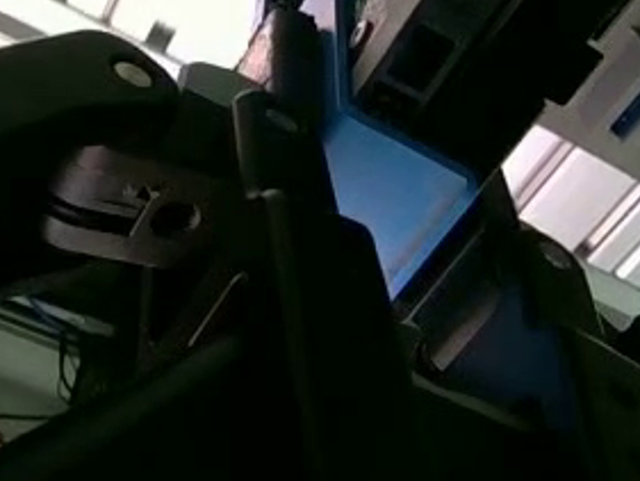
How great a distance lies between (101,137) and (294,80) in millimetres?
38

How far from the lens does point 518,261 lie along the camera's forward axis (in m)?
0.12

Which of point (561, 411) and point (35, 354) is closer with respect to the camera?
point (561, 411)

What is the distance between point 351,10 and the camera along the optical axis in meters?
0.15

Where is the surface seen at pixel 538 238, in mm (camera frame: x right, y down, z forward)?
(31, 0, 129)

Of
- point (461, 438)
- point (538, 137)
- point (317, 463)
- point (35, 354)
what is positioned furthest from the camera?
point (35, 354)

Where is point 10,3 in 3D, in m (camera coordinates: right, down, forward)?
(-0.113, -0.086, 0.319)

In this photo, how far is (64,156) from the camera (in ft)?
0.32

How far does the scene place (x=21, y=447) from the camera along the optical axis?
0.219 ft

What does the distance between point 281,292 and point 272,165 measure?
2.4 centimetres

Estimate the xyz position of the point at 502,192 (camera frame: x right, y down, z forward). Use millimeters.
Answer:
(28, -7, 138)

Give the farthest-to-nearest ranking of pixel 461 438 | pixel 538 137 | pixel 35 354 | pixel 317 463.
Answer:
1. pixel 35 354
2. pixel 538 137
3. pixel 461 438
4. pixel 317 463

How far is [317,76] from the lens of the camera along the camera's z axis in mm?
136

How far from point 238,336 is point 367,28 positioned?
0.214 feet

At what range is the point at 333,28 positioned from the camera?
145mm

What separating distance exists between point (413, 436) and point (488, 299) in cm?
5.0

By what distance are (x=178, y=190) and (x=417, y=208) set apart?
0.135 feet

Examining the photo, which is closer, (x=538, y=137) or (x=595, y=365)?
(x=595, y=365)

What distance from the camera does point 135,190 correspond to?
0.346 feet

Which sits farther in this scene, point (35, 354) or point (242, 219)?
point (35, 354)

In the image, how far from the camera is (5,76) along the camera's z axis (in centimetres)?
9.6

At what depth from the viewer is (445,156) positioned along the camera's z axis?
0.432 feet
